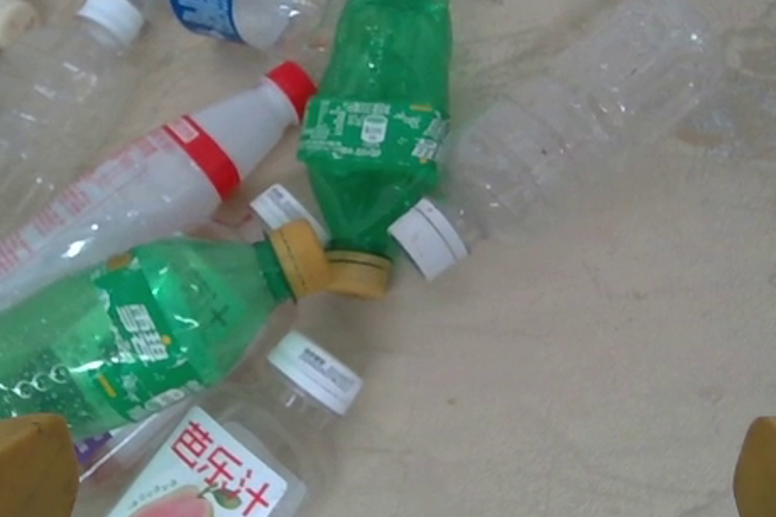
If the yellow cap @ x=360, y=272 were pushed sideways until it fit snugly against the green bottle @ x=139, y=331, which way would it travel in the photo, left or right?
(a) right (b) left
b
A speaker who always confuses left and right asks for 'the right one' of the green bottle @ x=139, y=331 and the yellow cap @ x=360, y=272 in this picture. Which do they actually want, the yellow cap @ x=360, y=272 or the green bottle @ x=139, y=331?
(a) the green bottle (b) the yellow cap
a
